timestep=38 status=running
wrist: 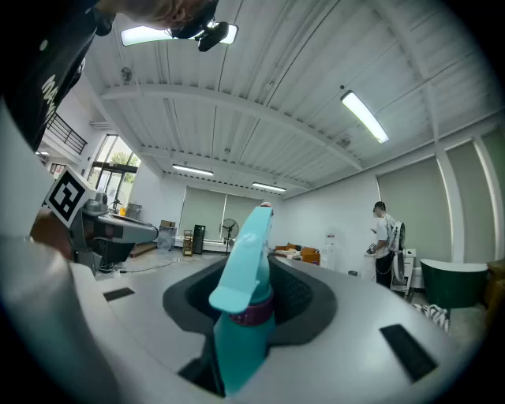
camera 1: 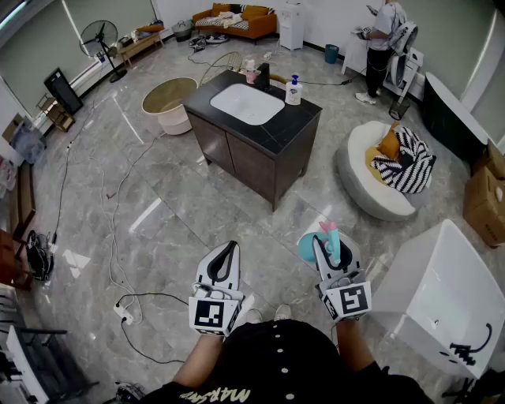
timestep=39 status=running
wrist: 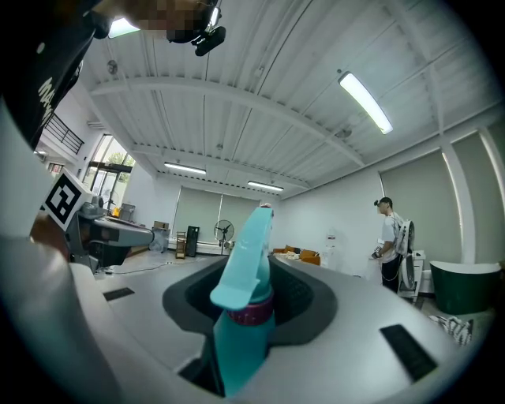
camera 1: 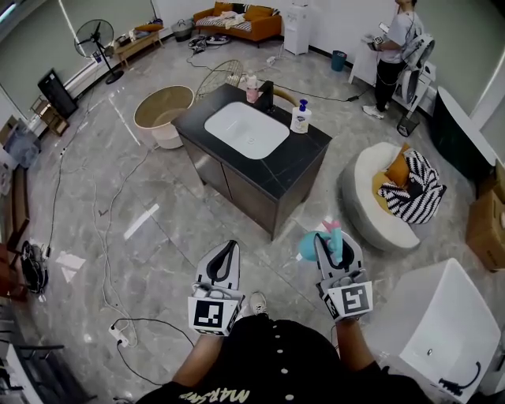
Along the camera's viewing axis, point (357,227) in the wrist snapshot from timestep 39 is 2.19 m out.
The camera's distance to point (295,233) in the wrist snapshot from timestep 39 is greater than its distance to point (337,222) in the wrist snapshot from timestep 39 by 1.51 m.
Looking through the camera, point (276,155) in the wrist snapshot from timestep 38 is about 2.66 m away.
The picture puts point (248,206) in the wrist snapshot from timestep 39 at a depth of 5.16 m.
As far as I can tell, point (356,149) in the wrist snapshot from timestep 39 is 1.91 m from the camera.
